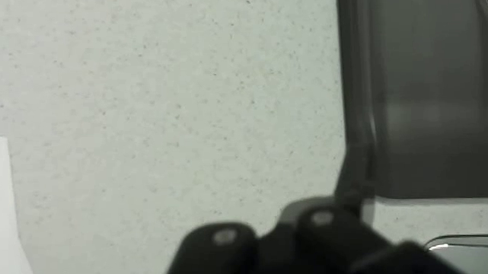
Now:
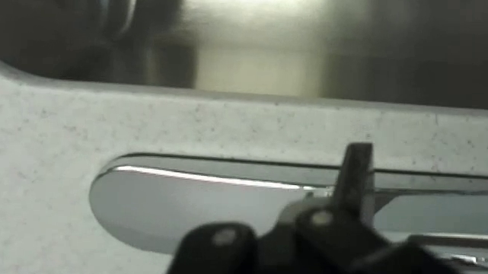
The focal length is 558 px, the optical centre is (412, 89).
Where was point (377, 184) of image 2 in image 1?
out of view
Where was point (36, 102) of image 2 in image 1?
[394, 214]
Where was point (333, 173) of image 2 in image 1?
out of view
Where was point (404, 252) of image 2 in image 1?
on the gripper
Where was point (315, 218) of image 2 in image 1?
on the gripper
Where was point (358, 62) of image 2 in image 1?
out of view
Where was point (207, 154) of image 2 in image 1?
[483, 233]
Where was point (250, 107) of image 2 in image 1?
out of view
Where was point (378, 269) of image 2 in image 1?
on the gripper
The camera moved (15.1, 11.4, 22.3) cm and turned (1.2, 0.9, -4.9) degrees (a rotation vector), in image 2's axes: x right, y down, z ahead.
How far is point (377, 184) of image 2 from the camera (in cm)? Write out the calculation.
Match in image 1: out of view, so can't triangulate
Depth by eye ≈ 29.0 cm
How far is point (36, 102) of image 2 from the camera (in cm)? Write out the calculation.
Match in image 1: (394, 214)
Lens distortion: small
Without the rotation = (394, 214) rotated by (-1.2, -0.9, 4.9) degrees = (374, 224)
Parallax in x = 374 − 36 = 338 px
Pixels from centre = 374 − 412 = -38 px
Depth = (focal length × move right − pixels from centre × move ahead) / parallax = (558 × 15.1 − (-38) × 22.3) / 338 = (8425.8 − (-847.4)) / 338 = 9273.2 / 338 = 27.4 cm
